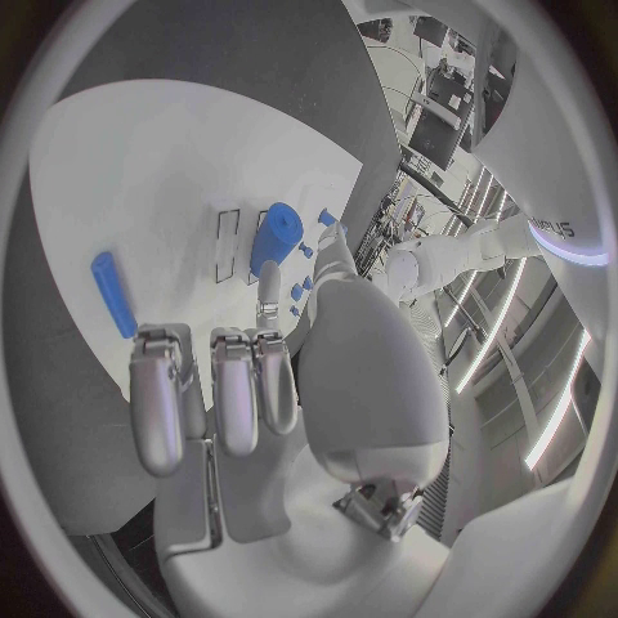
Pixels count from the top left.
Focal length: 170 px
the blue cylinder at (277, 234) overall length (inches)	2.2
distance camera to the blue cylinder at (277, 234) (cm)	12.8
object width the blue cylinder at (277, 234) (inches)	1.2
